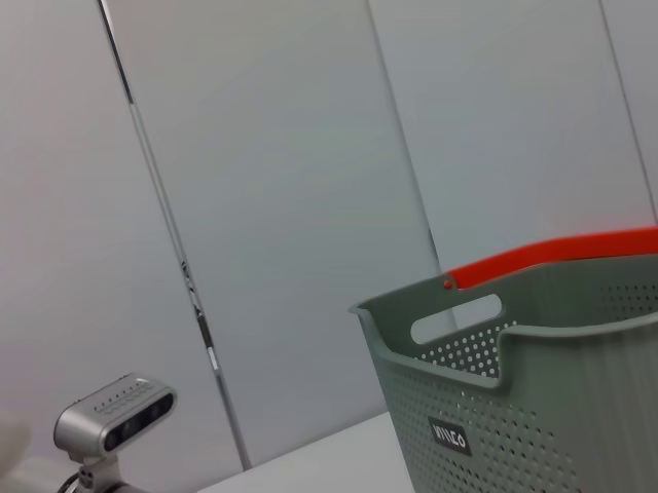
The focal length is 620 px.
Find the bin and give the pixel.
(534, 411)
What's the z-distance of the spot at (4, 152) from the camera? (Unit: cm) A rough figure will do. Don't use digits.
eighty centimetres
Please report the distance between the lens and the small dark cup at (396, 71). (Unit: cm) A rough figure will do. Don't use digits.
not in the image
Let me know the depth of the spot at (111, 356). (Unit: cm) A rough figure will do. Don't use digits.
eighty-three centimetres
